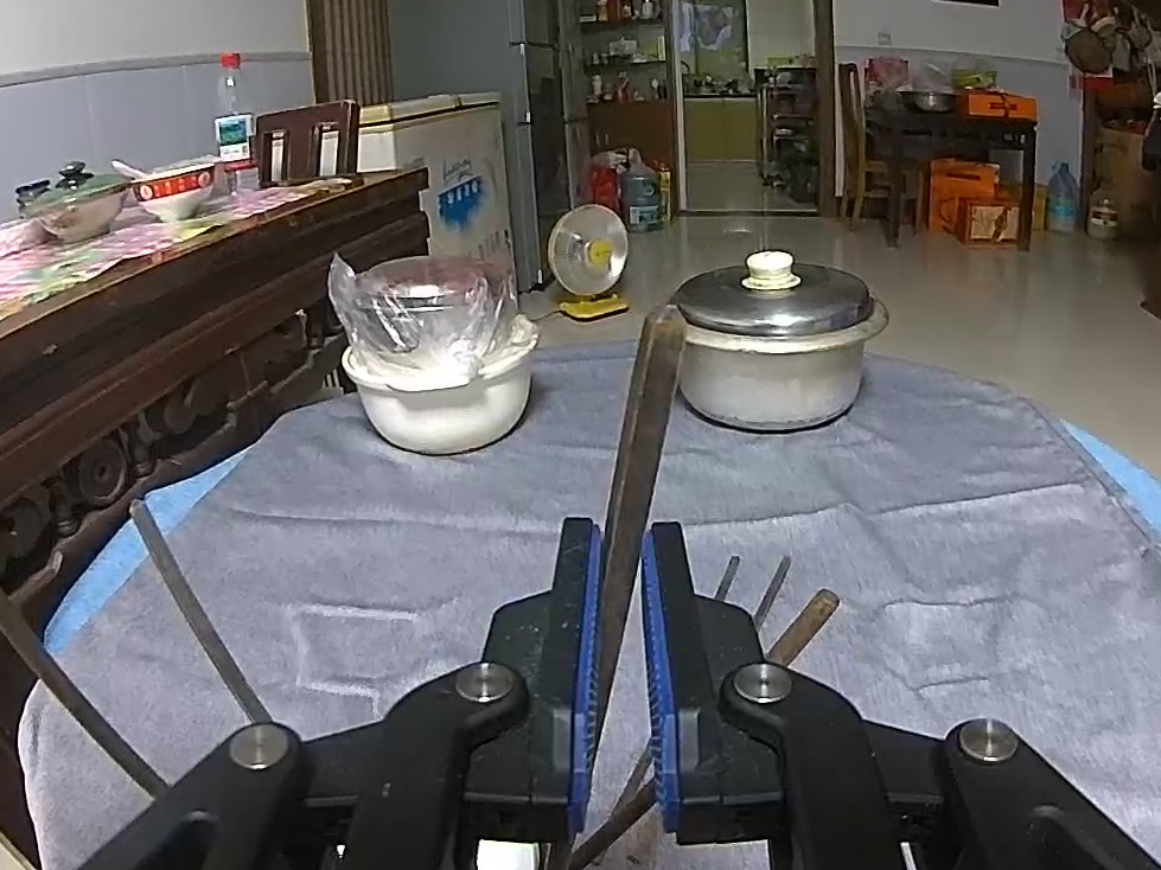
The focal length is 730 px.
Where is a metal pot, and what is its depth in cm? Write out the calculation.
Location: (779, 330)
Endpoints: (775, 252), (789, 429)
Apparent span = sqrt((789 - 775)**2 + (429 - 252)**2) = 178 px
Physical span ~ 16.1 cm
Distance from the camera = focal length * physical span / apparent span = 730 * 16.1 / 178 = 66.0 cm
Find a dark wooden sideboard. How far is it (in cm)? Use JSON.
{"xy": [114, 389], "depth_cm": 50.5}
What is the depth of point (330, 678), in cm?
37.7
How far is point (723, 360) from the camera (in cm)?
62.7
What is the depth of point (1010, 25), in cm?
396.5
